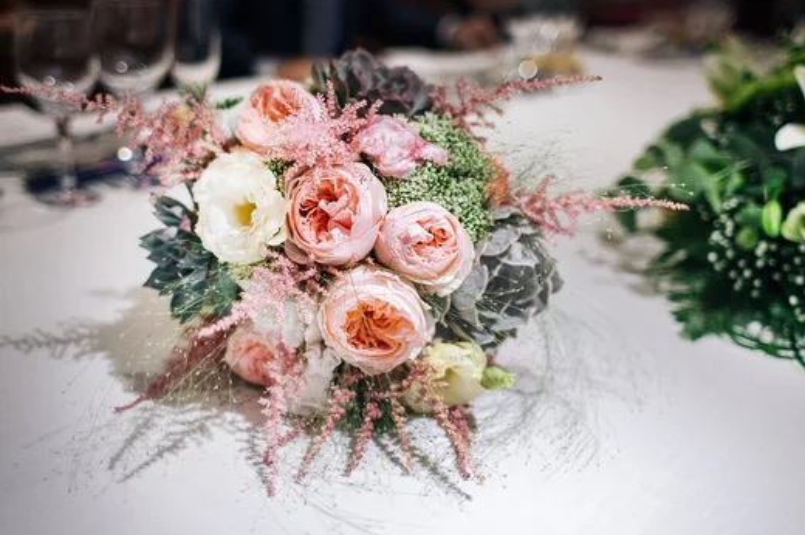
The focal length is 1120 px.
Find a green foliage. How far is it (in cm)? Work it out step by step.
Position in the image: (186, 266)
Opposite edges: (155, 201), (215, 316)
Size in pixels = sqrt((215 - 155)**2 + (316 - 201)**2) = 130 px
Real size ~ 8.2 cm
Depth = focal length * real size / size in pixels = 1120 * 8.2 / 130 = 70.6 cm
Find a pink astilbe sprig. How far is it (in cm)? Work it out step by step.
Position in the image: (575, 206)
Opposite edges: (516, 206), (685, 204)
Size in pixels = sqrt((685 - 516)**2 + (206 - 204)**2) = 169 px
Real size ~ 10.9 cm
Depth = focal length * real size / size in pixels = 1120 * 10.9 / 169 = 72.2 cm
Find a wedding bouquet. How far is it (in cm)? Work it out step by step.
Position in the image: (347, 251)
Opposite edges: (59, 98), (537, 311)
Size in pixels = sqrt((537 - 59)**2 + (311 - 98)**2) = 523 px
Real size ~ 32.6 cm
Depth = focal length * real size / size in pixels = 1120 * 32.6 / 523 = 69.8 cm
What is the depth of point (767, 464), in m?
0.722
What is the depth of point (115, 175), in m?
1.141
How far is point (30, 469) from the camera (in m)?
0.671
